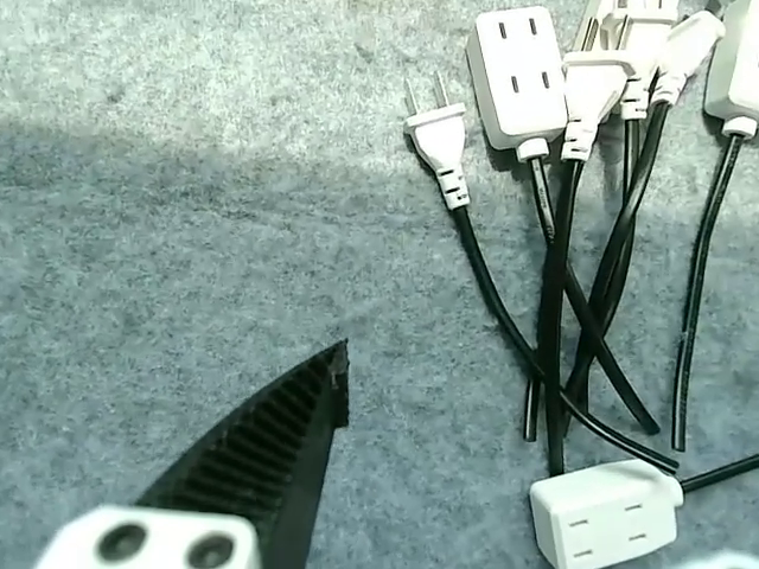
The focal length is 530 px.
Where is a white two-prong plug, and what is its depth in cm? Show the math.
Pixel: (435, 130)
Opposite edges: (413, 143), (464, 140)
Size in the image = √((464 − 413)² + (143 − 140)²) = 51 px
Actual size ≈ 1.9 cm
Distance = focal length × actual size / size in the image = 530 × 1.9 / 51 = 19.7 cm
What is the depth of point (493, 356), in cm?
21.1
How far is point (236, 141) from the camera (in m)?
0.207
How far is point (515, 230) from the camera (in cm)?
21.3
